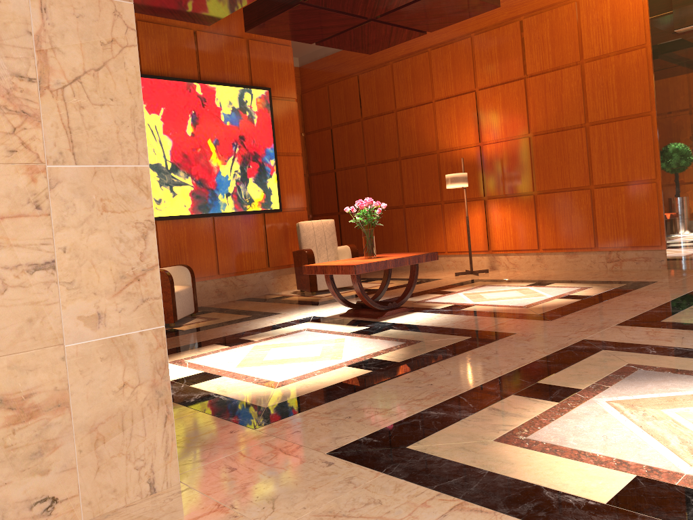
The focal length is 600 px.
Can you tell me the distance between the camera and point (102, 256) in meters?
2.09

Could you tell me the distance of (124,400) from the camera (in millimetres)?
2118

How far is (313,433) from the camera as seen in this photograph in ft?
8.71

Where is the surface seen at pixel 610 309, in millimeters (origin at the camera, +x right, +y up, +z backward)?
(2186, -606, -4972)

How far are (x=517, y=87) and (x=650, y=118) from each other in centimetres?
186

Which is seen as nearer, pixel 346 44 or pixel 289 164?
pixel 346 44

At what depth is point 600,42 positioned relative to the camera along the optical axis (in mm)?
7470

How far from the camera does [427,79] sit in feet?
31.0

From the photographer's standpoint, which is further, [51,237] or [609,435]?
[609,435]

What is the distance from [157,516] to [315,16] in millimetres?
5968

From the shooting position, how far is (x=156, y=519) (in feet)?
6.49

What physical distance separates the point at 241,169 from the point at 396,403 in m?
5.57

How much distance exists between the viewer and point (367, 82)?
34.1ft

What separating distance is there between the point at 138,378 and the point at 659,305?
14.2 ft

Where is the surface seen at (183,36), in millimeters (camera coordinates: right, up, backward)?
(-2062, 2511, -7566)

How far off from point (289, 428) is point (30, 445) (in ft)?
3.75

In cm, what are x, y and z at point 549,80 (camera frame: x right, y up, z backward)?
(271, 207, -799)

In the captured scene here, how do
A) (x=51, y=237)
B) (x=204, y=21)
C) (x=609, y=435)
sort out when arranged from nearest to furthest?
(x=51, y=237)
(x=609, y=435)
(x=204, y=21)

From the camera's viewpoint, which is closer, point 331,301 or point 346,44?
point 331,301

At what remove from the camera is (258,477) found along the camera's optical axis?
2244mm

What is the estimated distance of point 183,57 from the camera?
7.56 m

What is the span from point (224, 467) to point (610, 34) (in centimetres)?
710

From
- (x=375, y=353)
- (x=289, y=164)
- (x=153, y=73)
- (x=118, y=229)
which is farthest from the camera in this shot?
(x=289, y=164)
